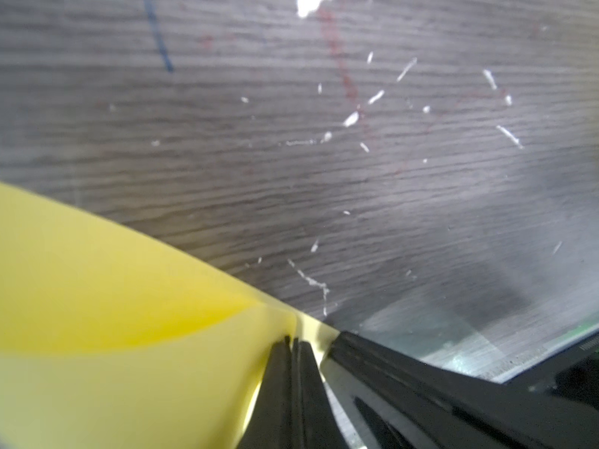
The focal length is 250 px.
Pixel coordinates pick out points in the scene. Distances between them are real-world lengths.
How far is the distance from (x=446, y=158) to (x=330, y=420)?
0.08 meters

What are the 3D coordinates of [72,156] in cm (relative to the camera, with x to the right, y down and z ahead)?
(-4.7, -1.3, 4.8)

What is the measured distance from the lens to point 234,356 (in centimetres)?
8.5

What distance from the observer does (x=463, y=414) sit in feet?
0.26

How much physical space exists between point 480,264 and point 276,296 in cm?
10.4

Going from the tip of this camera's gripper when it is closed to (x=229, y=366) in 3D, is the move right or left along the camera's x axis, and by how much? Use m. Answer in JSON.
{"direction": "left", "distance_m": 0.018}

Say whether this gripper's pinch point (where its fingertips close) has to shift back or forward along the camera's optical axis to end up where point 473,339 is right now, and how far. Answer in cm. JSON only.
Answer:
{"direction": "forward", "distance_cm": 6.3}

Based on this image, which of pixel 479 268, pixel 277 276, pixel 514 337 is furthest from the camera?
pixel 514 337

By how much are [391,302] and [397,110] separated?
0.244 ft

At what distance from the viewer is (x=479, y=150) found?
9.4cm

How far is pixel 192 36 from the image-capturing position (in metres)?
0.05

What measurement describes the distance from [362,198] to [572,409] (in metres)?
0.08

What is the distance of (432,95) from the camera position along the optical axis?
0.08 metres

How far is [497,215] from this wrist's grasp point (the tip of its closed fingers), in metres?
0.11

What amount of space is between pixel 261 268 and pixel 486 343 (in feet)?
0.56

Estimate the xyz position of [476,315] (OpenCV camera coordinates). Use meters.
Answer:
(0.097, 0.047, 0.148)

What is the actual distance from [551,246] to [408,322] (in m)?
0.10

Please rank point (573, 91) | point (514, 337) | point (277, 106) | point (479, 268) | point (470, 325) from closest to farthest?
point (277, 106)
point (573, 91)
point (479, 268)
point (470, 325)
point (514, 337)

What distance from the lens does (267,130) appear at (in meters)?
0.06

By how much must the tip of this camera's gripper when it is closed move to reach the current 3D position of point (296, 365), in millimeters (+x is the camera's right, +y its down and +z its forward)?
(5, -6, -15)

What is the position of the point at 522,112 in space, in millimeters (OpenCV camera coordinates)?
(80, -38, 95)

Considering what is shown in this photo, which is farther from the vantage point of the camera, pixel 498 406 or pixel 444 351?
pixel 444 351

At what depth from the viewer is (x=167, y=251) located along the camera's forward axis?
2.49 inches

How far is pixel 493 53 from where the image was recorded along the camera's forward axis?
80 mm

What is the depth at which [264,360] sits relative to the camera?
9.1 cm

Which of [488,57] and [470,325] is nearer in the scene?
[488,57]

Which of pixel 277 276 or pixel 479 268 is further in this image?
pixel 479 268
